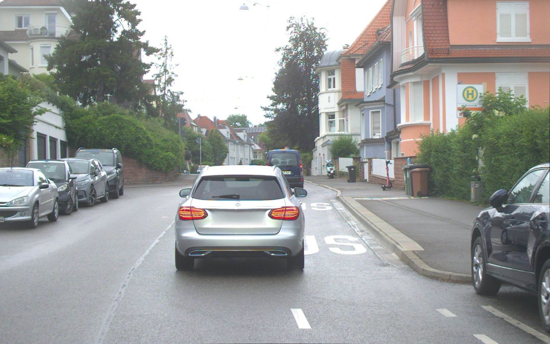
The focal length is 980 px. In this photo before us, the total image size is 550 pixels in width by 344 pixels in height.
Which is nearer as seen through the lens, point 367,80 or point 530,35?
point 530,35

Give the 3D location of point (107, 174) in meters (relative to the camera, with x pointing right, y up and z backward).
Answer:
(-5.55, -0.20, -32.87)

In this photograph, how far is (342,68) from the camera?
246 feet

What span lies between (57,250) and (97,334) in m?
8.79

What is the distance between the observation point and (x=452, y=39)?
42.3 meters

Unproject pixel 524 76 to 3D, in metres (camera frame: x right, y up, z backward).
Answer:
(10.82, 3.93, -42.30)

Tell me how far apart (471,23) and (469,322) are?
113 feet

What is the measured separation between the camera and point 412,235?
1736 centimetres

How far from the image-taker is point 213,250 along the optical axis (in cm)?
1222

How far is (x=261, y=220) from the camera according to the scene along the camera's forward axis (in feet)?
40.4

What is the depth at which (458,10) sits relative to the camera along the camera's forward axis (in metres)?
42.2

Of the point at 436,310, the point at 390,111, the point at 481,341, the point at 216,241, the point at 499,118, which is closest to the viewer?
the point at 481,341

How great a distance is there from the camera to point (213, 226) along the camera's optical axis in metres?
12.3

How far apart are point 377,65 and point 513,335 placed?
5602 centimetres

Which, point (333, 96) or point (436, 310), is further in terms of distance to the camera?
point (333, 96)

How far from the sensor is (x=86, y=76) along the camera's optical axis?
6002 cm

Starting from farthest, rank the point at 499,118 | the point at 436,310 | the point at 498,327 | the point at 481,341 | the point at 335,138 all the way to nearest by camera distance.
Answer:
the point at 335,138 → the point at 499,118 → the point at 436,310 → the point at 498,327 → the point at 481,341

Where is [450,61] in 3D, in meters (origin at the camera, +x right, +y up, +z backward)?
(7.53, 4.49, -41.65)

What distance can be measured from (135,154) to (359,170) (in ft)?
40.5

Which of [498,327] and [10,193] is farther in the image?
[10,193]

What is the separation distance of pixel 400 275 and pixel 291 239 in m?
1.80

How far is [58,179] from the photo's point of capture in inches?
964

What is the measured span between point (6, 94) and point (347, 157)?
29873mm
